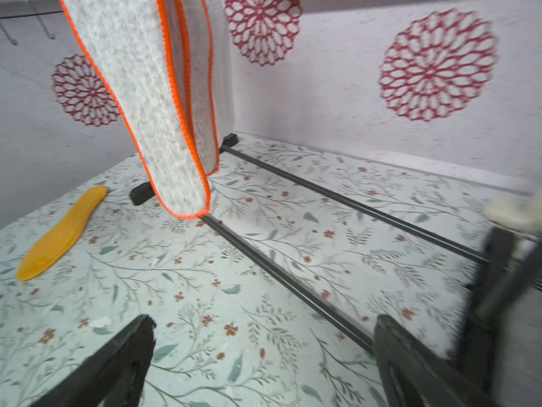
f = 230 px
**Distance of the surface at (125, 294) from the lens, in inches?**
13 in

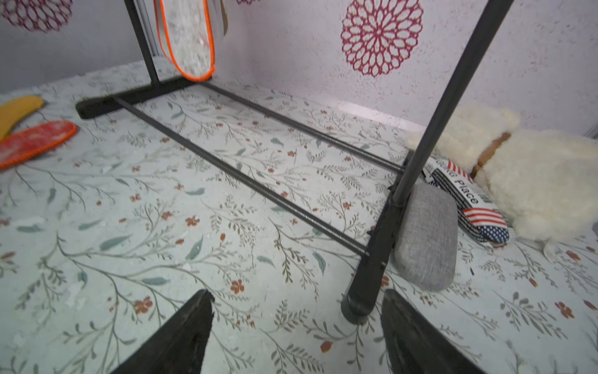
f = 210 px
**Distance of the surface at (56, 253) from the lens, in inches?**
9 in

